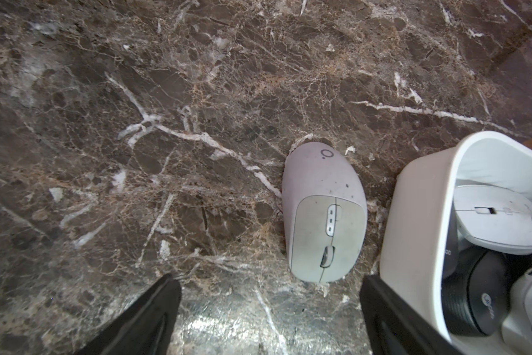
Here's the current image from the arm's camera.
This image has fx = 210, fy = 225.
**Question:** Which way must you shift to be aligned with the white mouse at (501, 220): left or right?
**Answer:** right

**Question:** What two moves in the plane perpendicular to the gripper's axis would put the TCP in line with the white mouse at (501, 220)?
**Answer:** right by 215 mm; down by 42 mm

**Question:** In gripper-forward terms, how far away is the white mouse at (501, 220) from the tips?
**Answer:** roughly 90 mm

